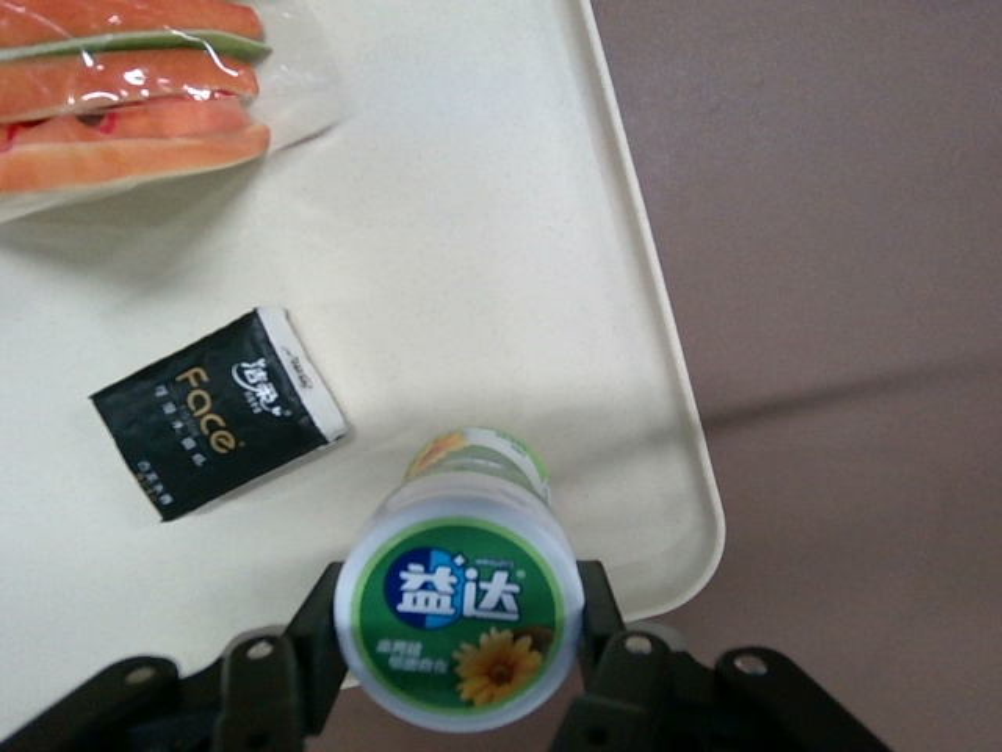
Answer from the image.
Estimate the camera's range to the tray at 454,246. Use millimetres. Roughly 224 millimetres.
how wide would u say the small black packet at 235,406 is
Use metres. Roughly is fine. Around 0.05 metres, I'd say.
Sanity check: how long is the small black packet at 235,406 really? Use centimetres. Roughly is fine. close to 7 centimetres
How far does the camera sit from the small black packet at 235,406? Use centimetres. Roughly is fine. That's 21 centimetres.
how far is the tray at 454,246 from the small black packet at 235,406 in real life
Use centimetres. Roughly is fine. About 10 centimetres, straight-line.
